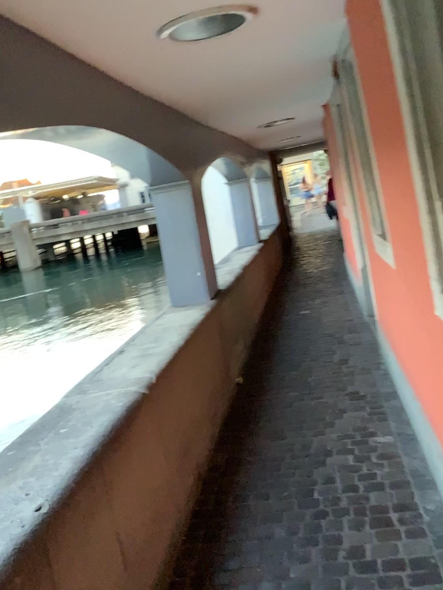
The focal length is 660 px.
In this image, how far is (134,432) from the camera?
2.42 metres

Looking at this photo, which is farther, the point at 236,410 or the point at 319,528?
the point at 236,410

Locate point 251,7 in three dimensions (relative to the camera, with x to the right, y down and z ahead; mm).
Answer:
(110, -1052, 2384)

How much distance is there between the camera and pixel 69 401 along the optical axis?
263 centimetres

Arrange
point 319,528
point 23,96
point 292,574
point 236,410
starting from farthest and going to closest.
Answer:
point 236,410
point 319,528
point 292,574
point 23,96

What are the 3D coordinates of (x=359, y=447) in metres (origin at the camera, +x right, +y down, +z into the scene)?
(0.69, 0.76, 3.32)

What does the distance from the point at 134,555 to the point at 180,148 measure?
2.65 m

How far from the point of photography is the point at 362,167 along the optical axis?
4.31 meters

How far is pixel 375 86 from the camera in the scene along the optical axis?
8.21 ft

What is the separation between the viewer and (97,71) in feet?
9.01

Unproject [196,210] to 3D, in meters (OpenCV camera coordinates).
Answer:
(-0.18, -0.60, 4.62)

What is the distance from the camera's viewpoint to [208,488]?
3.17 meters

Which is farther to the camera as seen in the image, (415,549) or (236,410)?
(236,410)

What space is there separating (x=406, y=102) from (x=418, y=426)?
1887mm

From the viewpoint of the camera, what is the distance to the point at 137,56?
273 centimetres

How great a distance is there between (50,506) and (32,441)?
543mm

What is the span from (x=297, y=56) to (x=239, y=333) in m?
2.18

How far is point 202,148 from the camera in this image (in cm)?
482

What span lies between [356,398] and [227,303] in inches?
48.3

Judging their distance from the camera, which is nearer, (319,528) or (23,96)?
(23,96)

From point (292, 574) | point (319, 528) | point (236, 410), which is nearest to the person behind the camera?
point (292, 574)

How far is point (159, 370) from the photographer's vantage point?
9.79 ft

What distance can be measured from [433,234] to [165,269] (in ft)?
9.38
